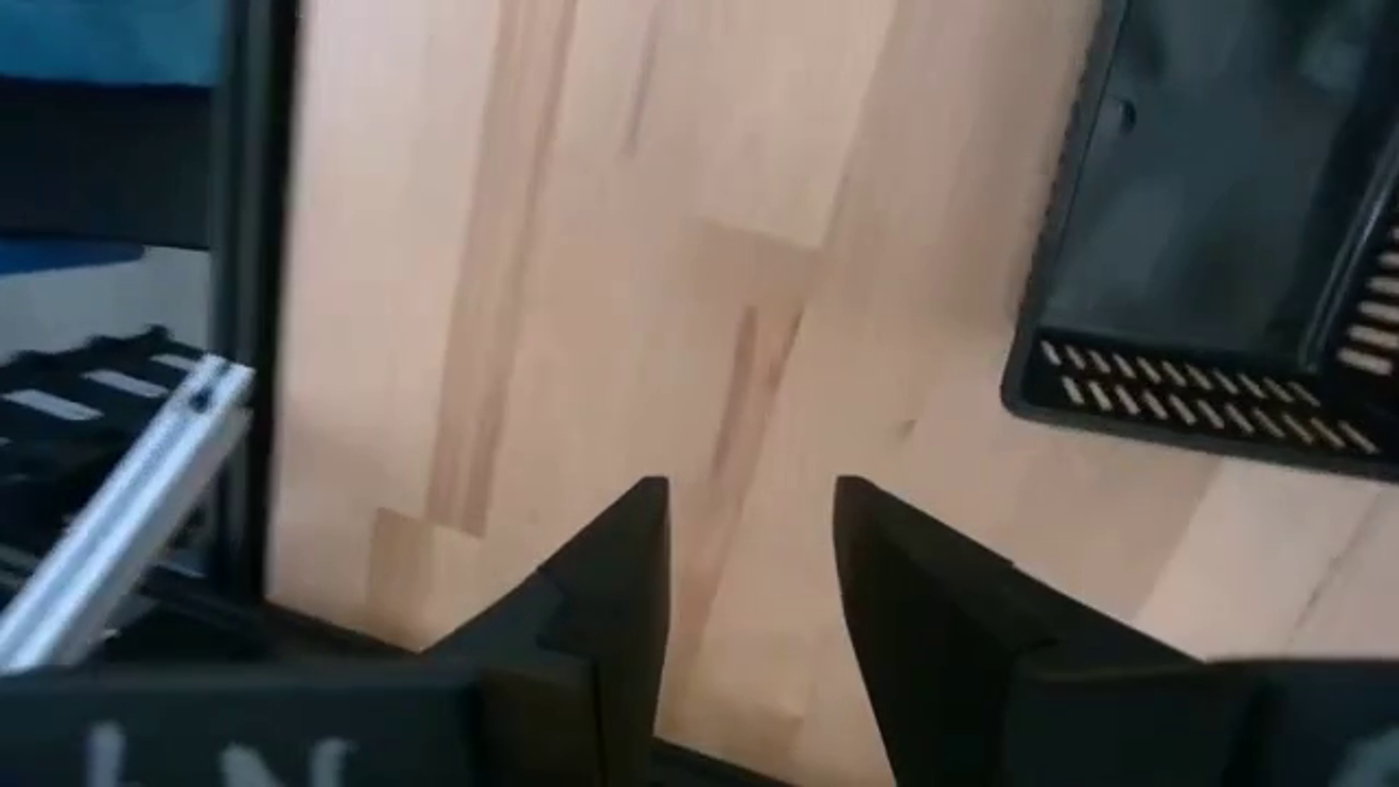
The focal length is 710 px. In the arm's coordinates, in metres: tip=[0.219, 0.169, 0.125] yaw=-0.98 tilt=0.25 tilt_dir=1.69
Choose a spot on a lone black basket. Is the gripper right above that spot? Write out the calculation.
Lone black basket: at (1236, 241)
Going straight down, the gripper lands at: (822, 356)
Offset right in the image ≈ 0.118 m
Offset up in the image ≈ 0.039 m
Image right, in the arm's axes = (cos(yaw), sin(yaw)) = (cos(-0.98), sin(-0.98)) = (0.557, -0.830)
Image up, in the arm's axes = (-sin(yaw), cos(yaw)) = (0.830, 0.557)
Move = offset right · image right + offset up · image up = 0.118 · (0.557, -0.830) + 0.039 · (0.830, 0.557) = (0.098, -0.076) m
New position = tip + move = (0.219, 0.169) + (0.098, -0.076) = (0.317, 0.093) m
Length of the move = √(0.098² + (-0.076)²) = 0.124 m
Lined up (within 0.02 m)? 0.124 ≥ 0.02, so no
